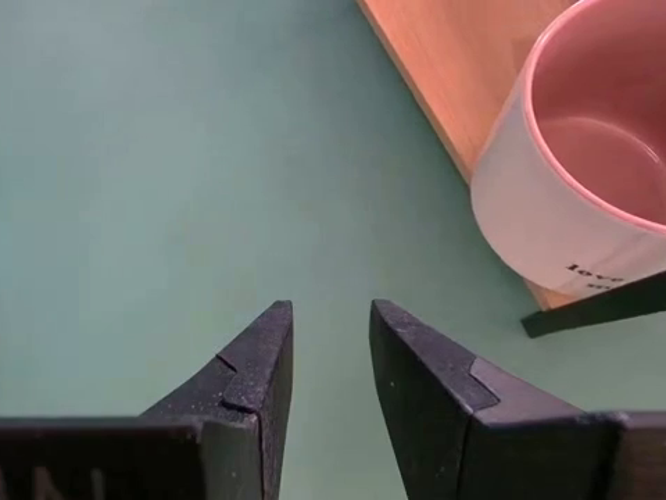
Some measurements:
If the gripper sweeps from the far right of the camera view to the far left, does it pass the pink-lined mug near 608,185 before or after passing its current position? before
In a left-right mirrored copy of this photo, which side shows the wooden tray near 457,42, left or right? left
